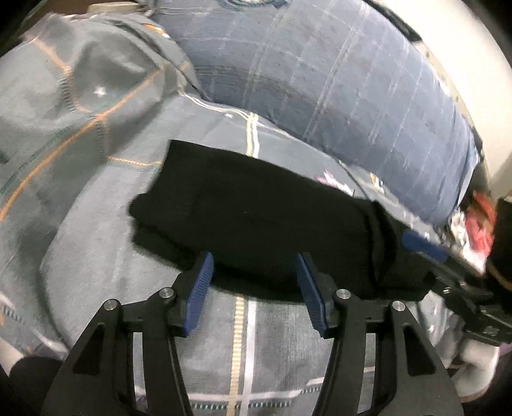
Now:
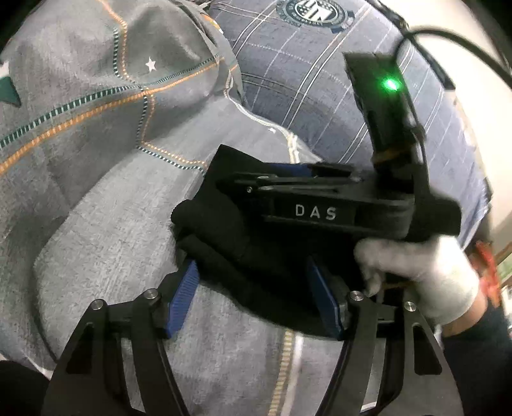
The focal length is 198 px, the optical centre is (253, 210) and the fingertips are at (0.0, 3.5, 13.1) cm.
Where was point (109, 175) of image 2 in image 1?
[84, 191]
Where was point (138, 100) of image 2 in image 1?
[91, 127]
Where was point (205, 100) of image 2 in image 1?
[160, 104]
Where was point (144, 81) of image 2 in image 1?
[96, 107]
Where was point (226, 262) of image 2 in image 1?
[175, 248]
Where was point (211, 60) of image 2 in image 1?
[155, 68]
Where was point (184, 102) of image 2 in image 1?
[134, 114]
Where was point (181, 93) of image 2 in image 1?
[130, 107]
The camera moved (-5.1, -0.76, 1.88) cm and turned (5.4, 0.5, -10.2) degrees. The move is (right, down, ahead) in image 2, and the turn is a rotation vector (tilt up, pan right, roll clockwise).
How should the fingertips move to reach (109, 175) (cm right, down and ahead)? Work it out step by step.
Same point in image 1: (84, 191)
Lens distortion: too large to triangulate
Depth: about 12.2 cm
Right of the camera: about -11.2 cm
Down from the camera: about -2.7 cm
Offset = (right, down, depth) - fingertips = (-11.2, -2.7, 12.2) - (0.0, 3.5, 13.1) = (-11.2, -6.2, -0.9) cm
Between the fingers? no
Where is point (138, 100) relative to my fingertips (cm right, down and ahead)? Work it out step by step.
Same point in image 1: (91, 127)
Lens distortion: too large to triangulate
Depth: about 12.0 cm
Right of the camera: about -9.3 cm
Down from the camera: about -8.8 cm
Offset = (right, down, depth) - fingertips = (-9.3, -8.8, 12.0) - (0.0, 3.5, 13.1) = (-9.3, -12.3, -1.1) cm
Between the fingers? no
